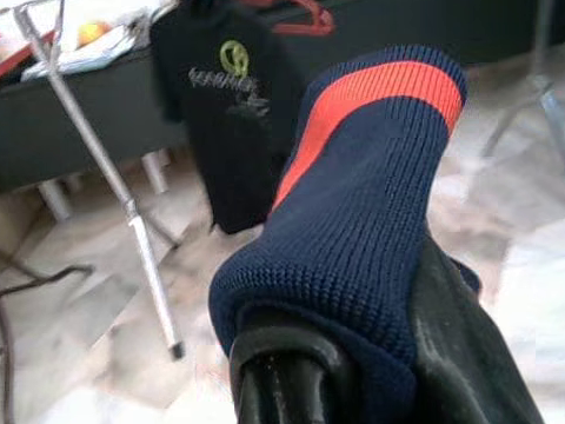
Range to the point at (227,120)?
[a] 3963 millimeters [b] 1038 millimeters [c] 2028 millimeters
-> b
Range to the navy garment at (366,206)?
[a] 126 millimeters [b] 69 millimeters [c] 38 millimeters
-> b
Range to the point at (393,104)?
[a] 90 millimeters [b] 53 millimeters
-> a
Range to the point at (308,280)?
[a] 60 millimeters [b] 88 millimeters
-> a
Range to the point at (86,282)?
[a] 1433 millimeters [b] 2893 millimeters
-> a
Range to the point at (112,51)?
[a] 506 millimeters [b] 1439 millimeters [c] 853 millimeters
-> b
